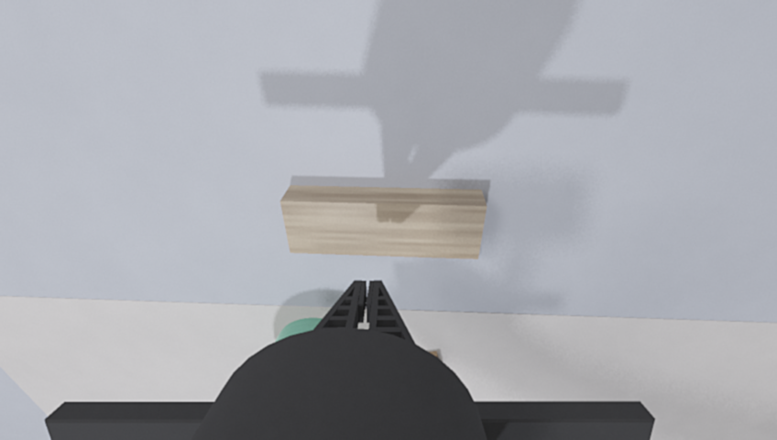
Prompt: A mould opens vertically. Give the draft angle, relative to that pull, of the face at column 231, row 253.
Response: about 90°

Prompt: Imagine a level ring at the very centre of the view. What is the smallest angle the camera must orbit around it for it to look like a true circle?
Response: about 33°

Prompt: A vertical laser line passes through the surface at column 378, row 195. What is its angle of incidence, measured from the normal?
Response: about 90°

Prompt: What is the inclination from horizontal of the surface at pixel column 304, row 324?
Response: about 83°

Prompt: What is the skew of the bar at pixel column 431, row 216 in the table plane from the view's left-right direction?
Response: about 0°

